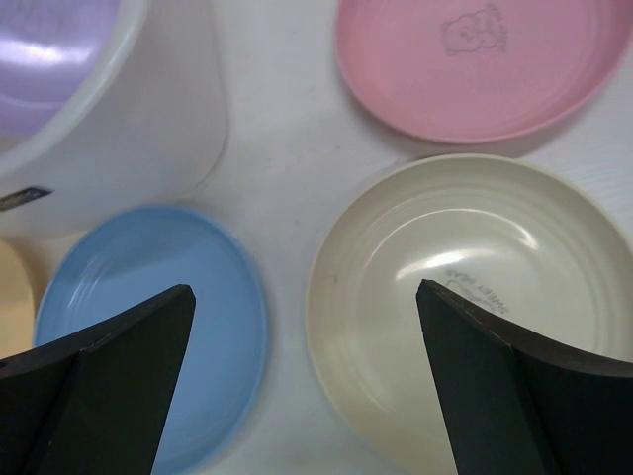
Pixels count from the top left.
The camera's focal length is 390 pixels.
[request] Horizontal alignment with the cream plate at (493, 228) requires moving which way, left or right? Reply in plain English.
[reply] Relative to my fingers, the cream plate at (493, 228) is on my right.
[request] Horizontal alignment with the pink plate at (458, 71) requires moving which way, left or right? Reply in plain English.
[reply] Relative to my fingers, the pink plate at (458, 71) is on my right.
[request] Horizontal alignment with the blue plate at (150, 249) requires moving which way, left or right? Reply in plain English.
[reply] Relative to my fingers, the blue plate at (150, 249) is on my left.
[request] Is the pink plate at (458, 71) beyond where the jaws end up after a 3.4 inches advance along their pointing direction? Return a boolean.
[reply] true
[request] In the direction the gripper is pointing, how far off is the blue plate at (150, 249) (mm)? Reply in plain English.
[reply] The fingertips would draw level with the blue plate at (150, 249) after a forward move of 121 millimetres.
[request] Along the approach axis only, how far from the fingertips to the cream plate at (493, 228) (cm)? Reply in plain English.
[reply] To be level with the cream plate at (493, 228), the gripper must still advance 9.3 centimetres.
